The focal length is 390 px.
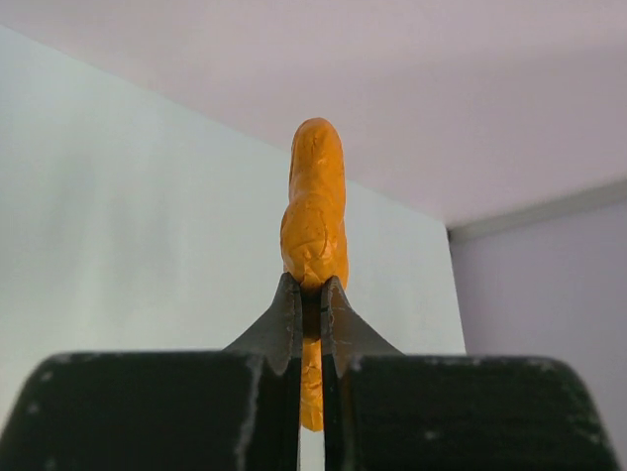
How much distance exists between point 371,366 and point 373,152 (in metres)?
0.546

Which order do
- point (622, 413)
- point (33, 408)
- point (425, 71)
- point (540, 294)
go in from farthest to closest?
point (540, 294), point (622, 413), point (425, 71), point (33, 408)

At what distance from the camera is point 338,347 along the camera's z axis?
0.265 feet

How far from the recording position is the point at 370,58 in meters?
0.378

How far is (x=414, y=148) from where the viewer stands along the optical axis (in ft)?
1.822

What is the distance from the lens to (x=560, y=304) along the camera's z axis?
762mm

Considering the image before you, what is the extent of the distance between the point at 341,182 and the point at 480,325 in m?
0.833

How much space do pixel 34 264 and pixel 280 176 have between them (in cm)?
30.0

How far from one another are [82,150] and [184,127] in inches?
4.52

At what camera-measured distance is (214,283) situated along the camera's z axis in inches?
15.93

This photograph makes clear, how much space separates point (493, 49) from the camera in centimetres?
37.6

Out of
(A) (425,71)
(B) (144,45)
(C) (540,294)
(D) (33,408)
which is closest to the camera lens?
(D) (33,408)

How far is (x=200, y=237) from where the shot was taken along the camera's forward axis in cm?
40.6

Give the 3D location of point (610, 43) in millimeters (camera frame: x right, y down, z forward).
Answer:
(297, -192, 380)

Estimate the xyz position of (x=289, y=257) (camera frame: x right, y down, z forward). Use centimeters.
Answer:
(-0.8, 0.7, 12.7)

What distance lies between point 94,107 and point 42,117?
0.047 meters

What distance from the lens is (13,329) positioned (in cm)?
27.5

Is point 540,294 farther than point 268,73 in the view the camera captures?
Yes

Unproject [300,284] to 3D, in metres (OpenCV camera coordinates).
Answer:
(-0.005, 0.016, 0.127)

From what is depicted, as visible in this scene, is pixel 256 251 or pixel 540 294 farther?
pixel 540 294

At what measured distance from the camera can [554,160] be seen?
2.044ft

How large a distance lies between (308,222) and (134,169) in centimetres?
30.2

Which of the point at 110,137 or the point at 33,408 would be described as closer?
the point at 33,408
